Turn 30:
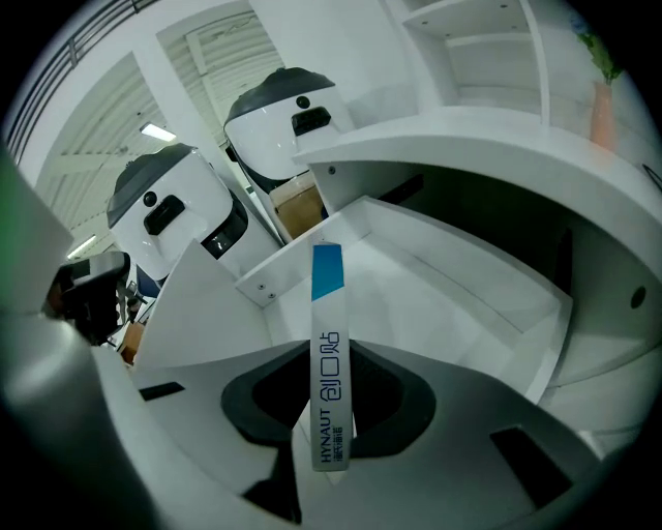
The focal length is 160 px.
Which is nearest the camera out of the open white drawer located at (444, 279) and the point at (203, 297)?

The point at (203, 297)

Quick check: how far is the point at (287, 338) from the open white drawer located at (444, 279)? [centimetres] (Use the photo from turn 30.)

25.8 centimetres

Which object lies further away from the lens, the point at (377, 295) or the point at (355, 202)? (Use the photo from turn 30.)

The point at (355, 202)

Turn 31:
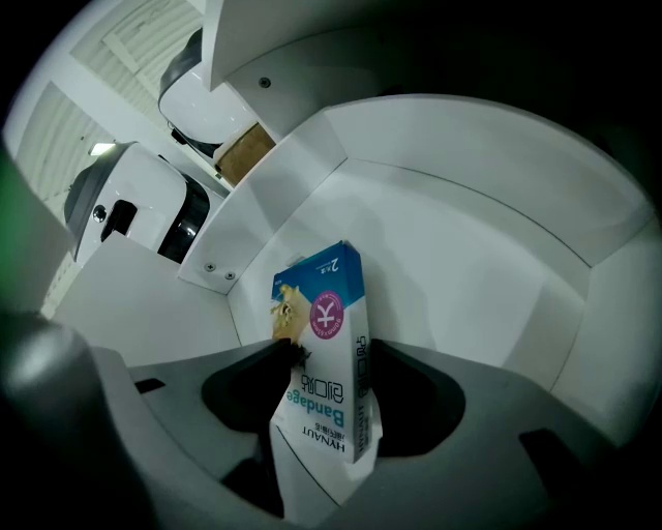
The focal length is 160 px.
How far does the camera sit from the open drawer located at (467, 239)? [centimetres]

9.6 centimetres

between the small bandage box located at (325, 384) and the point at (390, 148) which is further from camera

The point at (390, 148)

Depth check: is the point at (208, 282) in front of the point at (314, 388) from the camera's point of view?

No

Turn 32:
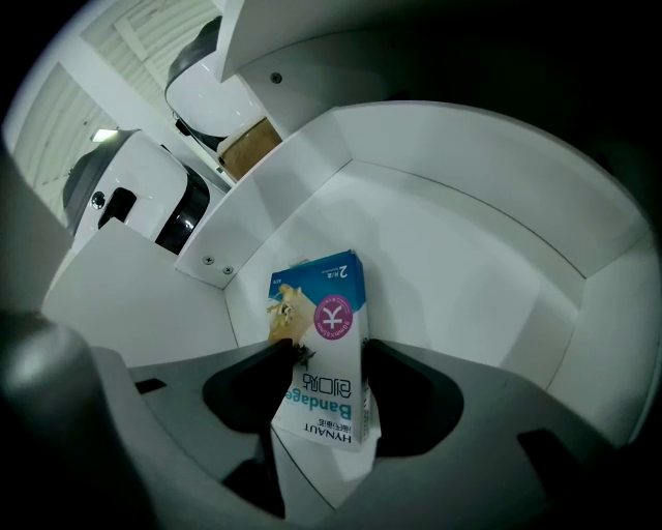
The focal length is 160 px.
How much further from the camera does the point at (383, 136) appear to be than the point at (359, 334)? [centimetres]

5.5 centimetres

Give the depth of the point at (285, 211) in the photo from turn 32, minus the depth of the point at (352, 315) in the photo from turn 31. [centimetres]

12.5 centimetres

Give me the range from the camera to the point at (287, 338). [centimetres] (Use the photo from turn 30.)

23.8 centimetres

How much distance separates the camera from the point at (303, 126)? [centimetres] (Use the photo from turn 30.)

45.7 centimetres

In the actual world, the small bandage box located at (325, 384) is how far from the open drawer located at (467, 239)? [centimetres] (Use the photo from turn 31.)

13.8 centimetres

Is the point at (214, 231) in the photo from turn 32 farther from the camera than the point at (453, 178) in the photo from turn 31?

Yes

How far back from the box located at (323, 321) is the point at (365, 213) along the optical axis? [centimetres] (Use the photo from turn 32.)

6.6 centimetres

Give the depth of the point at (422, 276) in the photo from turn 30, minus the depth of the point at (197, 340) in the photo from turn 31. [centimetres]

9.6 centimetres

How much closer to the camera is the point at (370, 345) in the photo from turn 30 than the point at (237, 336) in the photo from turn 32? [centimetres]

7.6 centimetres

